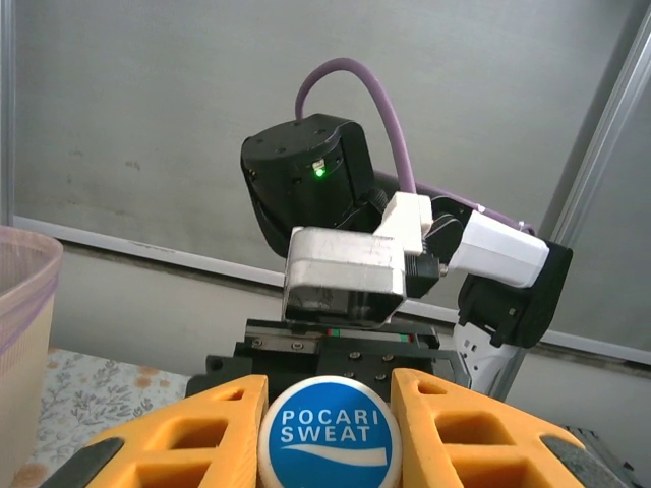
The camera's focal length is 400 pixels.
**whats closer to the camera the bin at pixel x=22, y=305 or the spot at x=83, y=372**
The bin at pixel x=22, y=305

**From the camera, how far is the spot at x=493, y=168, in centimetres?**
Approximately 75.9cm

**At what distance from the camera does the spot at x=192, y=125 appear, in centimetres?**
Approximately 74.2cm

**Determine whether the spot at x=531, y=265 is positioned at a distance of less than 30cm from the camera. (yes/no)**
No

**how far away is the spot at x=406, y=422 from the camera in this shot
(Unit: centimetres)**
Approximately 7.1cm

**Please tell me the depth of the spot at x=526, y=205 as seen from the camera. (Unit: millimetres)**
Approximately 781mm

